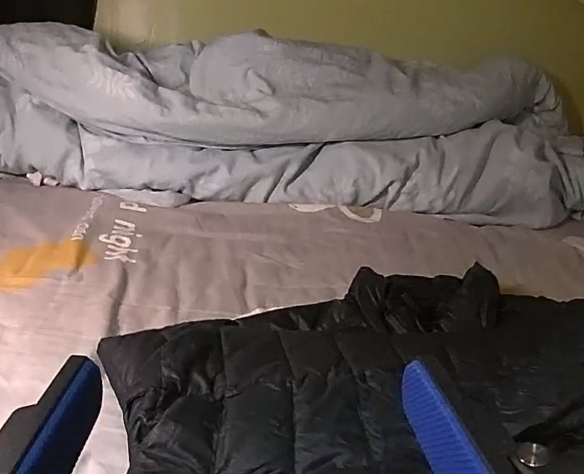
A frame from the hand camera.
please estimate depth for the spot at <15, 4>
79.9 centimetres
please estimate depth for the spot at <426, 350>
36.6 centimetres
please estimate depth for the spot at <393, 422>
27.4 centimetres
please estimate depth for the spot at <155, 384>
27.5 centimetres
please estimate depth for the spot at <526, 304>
45.5 centimetres
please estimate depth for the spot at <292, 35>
98.1 centimetres
